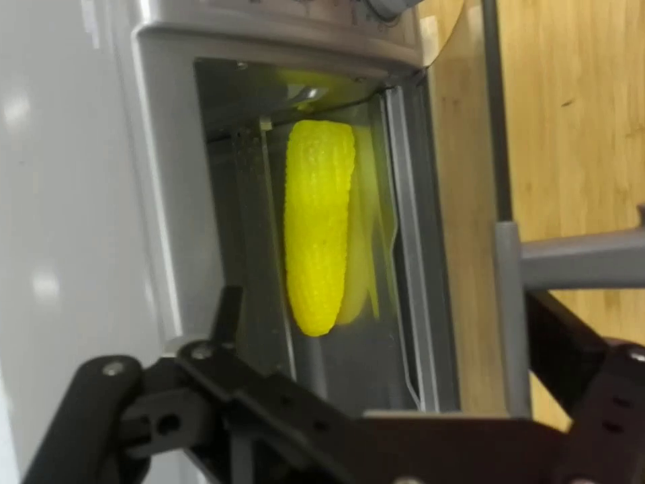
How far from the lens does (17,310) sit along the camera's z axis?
0.300 metres

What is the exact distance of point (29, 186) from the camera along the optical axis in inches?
10.45

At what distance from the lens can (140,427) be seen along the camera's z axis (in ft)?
0.349

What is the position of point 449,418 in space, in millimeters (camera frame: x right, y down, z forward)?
(25, 35, 98)

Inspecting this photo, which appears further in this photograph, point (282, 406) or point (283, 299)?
point (283, 299)

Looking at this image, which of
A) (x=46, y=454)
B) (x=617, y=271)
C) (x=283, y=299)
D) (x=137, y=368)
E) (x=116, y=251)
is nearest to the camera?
(x=46, y=454)

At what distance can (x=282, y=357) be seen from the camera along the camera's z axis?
0.404m

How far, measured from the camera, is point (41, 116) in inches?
9.70

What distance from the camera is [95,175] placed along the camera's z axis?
222 millimetres

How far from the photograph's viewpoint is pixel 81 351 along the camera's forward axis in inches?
9.96

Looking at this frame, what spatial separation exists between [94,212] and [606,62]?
1.006ft

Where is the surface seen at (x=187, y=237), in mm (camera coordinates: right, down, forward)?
(-58, -2, 206)

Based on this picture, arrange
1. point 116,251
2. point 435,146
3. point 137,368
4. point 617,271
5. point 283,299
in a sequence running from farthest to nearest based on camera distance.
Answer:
point 283,299, point 435,146, point 116,251, point 617,271, point 137,368

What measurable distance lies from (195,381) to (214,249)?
0.115 m

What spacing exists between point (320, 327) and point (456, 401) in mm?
107

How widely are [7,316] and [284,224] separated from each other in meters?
0.195

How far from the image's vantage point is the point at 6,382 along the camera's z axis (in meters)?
0.328

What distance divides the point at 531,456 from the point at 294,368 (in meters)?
0.331

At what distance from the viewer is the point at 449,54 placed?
351mm

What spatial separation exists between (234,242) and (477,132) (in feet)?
0.698

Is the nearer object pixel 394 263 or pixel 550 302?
pixel 550 302

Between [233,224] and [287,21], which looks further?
[233,224]

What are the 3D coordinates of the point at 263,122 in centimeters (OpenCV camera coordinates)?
(-4.4, -8.8, 36.1)
